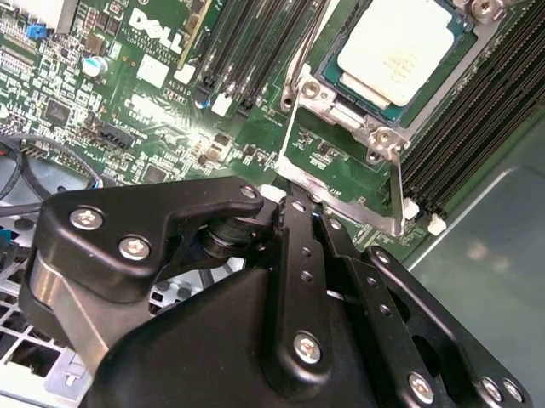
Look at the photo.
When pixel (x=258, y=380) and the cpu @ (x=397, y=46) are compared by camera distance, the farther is the cpu @ (x=397, y=46).
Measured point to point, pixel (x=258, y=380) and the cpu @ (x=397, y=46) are 15.3 centimetres apart.
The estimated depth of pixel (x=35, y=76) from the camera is 16.9 centimetres.
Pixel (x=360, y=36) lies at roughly 15.3 centimetres from the camera.
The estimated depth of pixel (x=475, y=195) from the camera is 19.5 centimetres.
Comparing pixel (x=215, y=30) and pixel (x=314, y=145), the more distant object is pixel (x=314, y=145).
